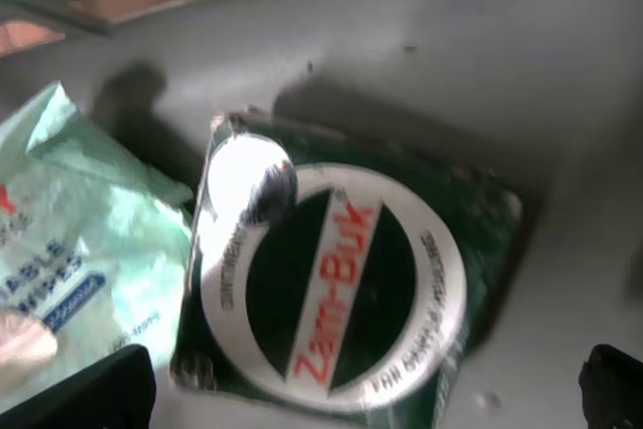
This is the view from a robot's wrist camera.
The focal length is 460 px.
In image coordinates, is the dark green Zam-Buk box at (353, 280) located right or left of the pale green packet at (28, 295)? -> Right
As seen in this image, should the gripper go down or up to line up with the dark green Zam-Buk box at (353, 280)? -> Up
